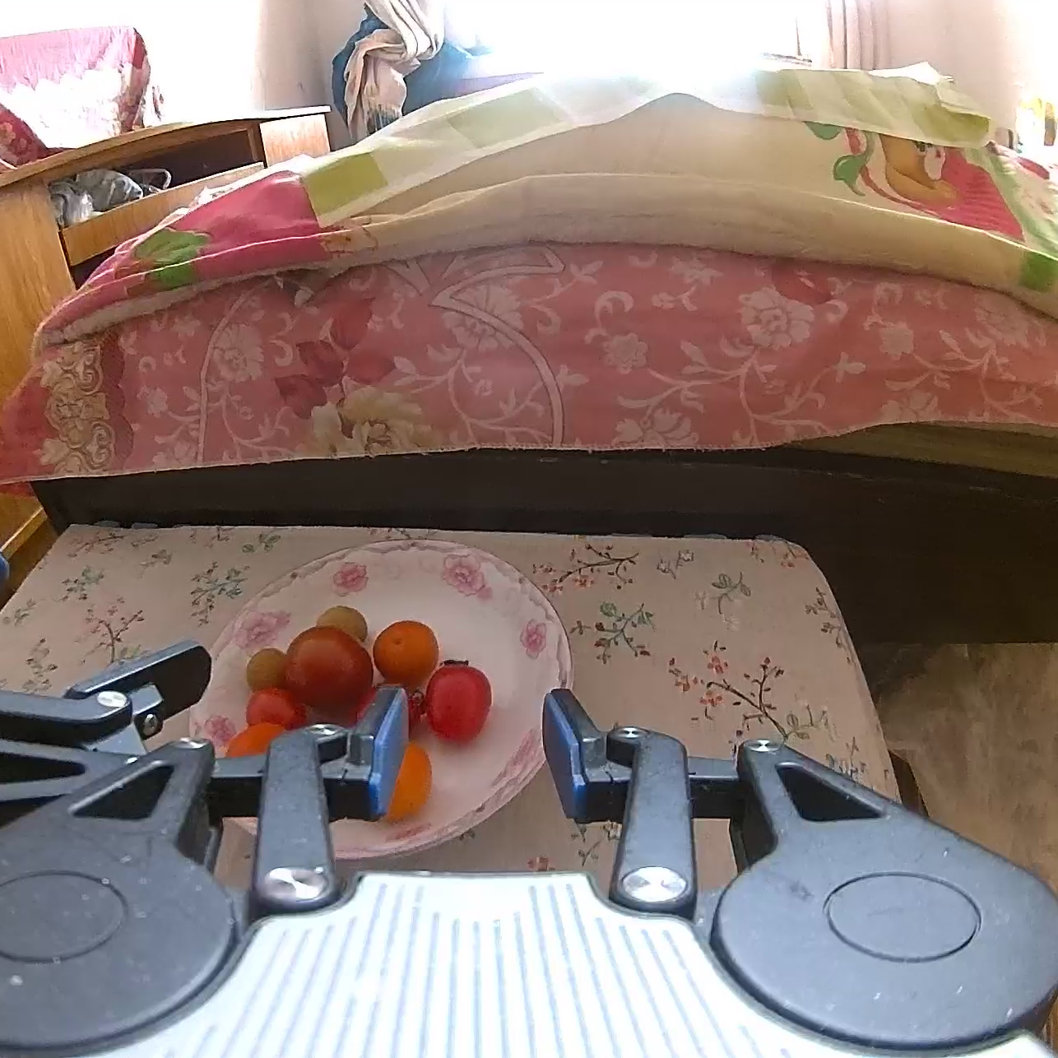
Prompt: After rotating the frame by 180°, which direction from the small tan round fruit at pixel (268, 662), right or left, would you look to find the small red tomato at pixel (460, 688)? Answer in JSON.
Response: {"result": "left"}

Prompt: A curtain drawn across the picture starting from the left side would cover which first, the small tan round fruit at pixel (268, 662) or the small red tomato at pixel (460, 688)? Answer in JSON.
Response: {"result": "the small tan round fruit"}

